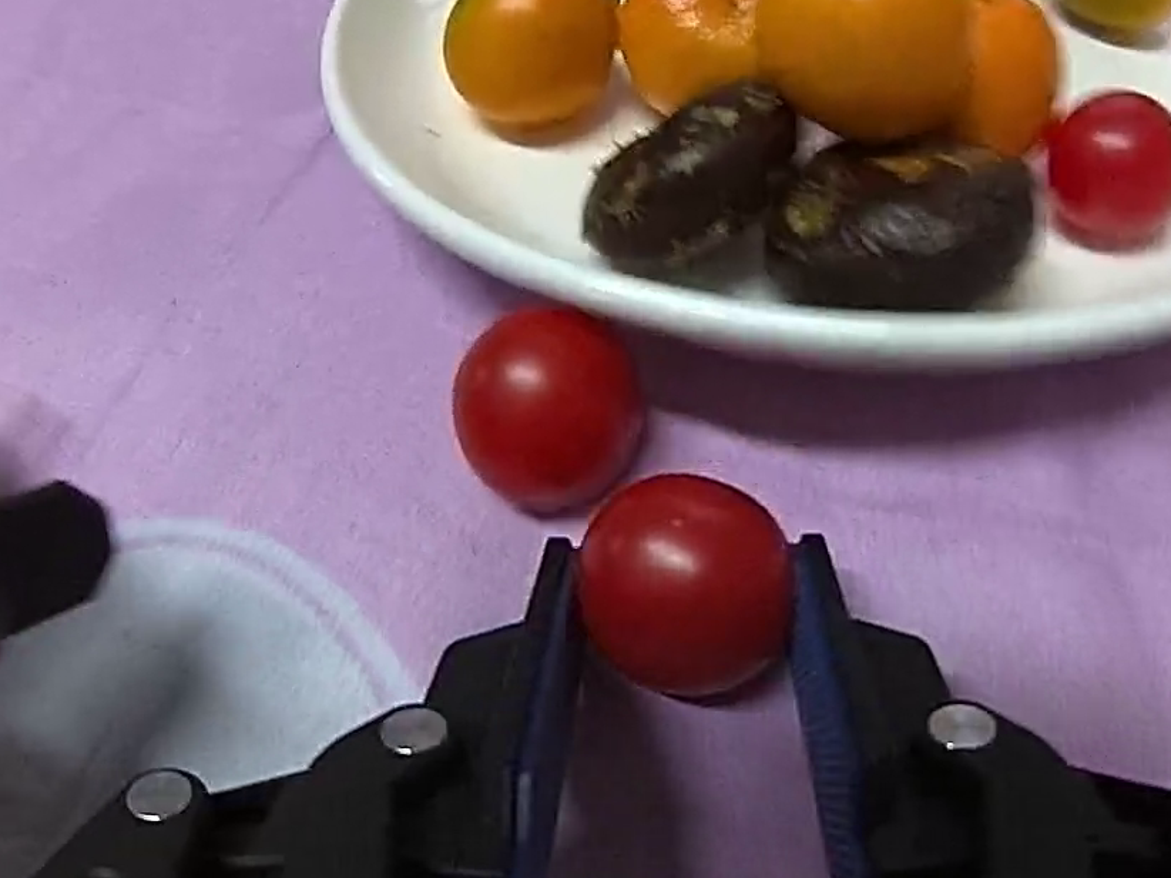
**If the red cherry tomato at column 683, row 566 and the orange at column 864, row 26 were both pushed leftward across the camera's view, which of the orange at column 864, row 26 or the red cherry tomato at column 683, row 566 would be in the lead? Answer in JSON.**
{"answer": "the red cherry tomato"}

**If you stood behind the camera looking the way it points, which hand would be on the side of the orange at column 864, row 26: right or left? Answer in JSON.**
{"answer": "right"}

